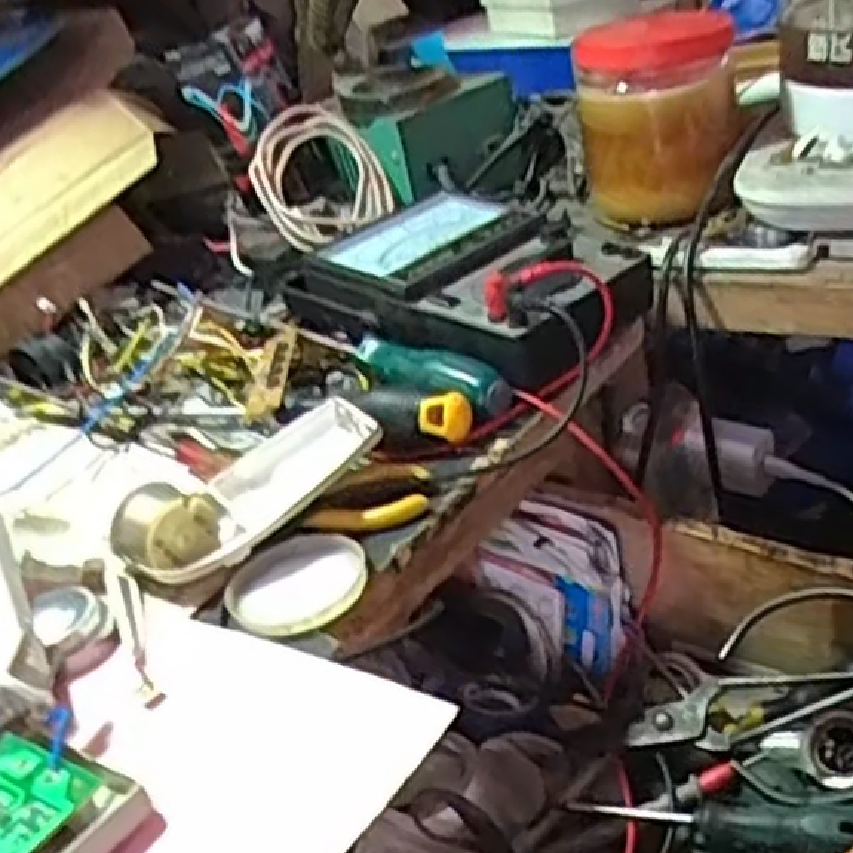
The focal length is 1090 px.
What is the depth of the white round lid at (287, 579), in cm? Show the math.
Opposite edges: (230, 620), (365, 552)
Physical size ≈ 6.2 cm
Size in pixels = √((365 − 230)² + (620 − 552)²) = 151 px
Depth = focal length × physical size ÷ size in pixels = 1090 × 6.2 ÷ 151 = 44.8 cm
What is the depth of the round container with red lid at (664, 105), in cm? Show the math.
Opposite edges: (658, 10), (658, 227)
Physical size ≈ 12.8 cm
Size in pixels = 227 − 10 = 217 px
Depth = focal length × physical size ÷ size in pixels = 1090 × 12.8 ÷ 217 = 64.3 cm
